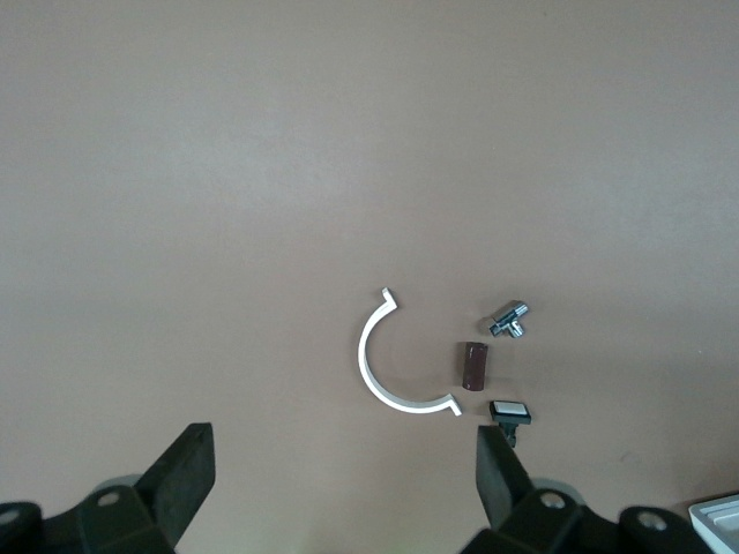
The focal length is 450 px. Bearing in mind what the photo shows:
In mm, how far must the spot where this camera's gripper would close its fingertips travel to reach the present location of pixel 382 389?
474

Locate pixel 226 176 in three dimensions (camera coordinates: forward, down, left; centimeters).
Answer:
(61.0, -14.5, 20.0)

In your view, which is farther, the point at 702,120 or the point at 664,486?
the point at 664,486

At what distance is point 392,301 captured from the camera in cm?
60.2

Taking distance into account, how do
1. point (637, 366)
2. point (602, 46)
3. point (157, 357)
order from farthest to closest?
point (157, 357) > point (637, 366) > point (602, 46)

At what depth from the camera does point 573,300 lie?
1.980ft

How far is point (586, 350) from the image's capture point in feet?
2.006

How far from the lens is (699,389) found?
0.609 metres

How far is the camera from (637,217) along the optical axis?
584 mm

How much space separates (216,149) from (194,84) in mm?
89

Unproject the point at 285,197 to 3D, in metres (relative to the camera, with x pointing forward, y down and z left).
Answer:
(0.610, -0.114, 0.119)

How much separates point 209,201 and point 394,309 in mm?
296

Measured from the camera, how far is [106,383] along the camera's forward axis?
66.2 cm

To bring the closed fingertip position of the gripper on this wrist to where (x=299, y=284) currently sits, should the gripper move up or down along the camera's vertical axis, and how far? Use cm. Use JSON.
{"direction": "up", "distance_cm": 5.9}

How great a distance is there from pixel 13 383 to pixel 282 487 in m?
0.436

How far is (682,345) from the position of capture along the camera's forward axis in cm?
60.2

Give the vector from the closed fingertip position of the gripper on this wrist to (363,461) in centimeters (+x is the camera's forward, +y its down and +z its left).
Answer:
(48.8, 20.0, 0.4)

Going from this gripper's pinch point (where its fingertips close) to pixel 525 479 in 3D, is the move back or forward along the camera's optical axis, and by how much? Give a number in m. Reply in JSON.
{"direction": "back", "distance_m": 0.049}

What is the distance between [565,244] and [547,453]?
11.69 inches

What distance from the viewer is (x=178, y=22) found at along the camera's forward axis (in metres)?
0.588

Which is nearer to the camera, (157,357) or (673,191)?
(673,191)

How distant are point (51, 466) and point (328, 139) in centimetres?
65.3

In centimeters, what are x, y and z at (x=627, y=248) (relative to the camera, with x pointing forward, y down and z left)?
(59.1, -4.4, -33.8)

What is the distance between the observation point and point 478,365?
0.598 metres

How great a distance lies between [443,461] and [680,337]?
36.7cm

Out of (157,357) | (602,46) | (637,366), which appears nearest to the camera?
(602,46)

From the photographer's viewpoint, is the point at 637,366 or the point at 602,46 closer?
the point at 602,46
